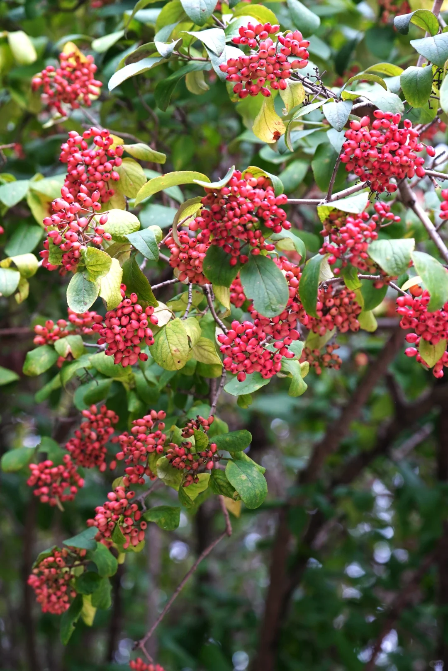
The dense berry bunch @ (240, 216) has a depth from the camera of eight hundred millimetres.
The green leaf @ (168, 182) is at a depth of eight hundred twenty-three millimetres.
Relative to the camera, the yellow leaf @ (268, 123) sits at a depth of nine hundred forty-two millimetres.
